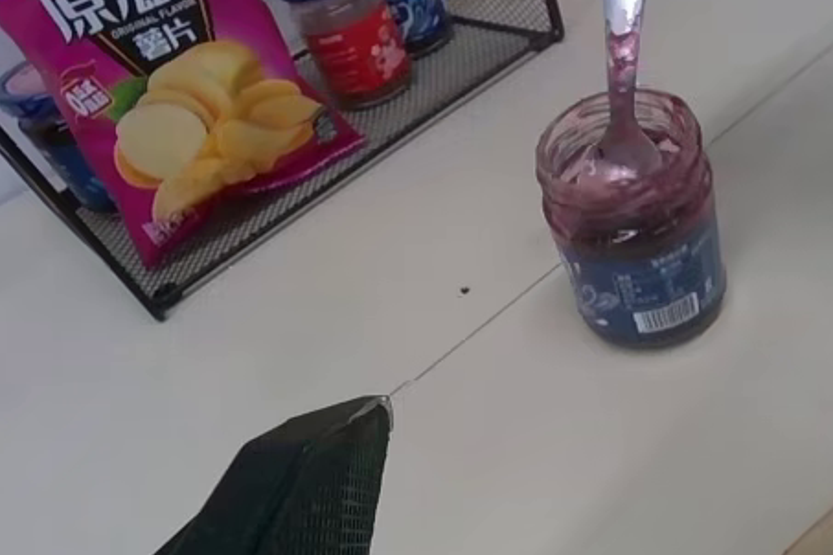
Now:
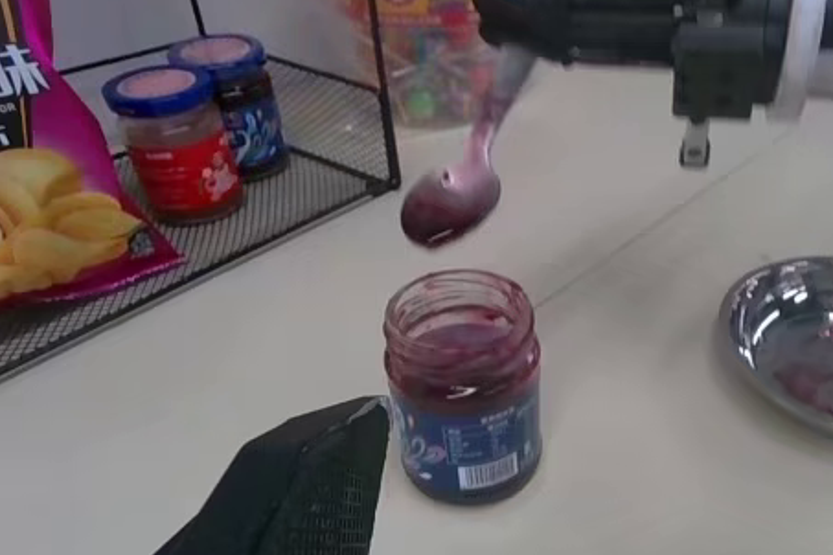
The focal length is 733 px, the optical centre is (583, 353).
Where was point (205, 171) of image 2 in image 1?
[373, 49]
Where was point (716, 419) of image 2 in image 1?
out of view
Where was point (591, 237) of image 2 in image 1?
[775, 58]
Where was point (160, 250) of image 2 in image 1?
[343, 133]
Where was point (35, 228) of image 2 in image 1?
[232, 120]
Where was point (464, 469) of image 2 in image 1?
[640, 314]
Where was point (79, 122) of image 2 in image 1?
[253, 10]
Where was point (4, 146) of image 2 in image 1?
[192, 41]
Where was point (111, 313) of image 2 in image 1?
[307, 196]
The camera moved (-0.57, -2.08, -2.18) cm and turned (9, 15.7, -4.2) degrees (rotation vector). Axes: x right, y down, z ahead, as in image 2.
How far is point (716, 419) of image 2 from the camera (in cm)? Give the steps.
Match in image 1: out of view, so can't triangulate
Estimated depth ≈ 33.7 cm
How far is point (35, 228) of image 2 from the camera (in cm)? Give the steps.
Match in image 1: (232, 120)
Lens distortion: too large to triangulate
Estimated depth ≈ 34.3 cm
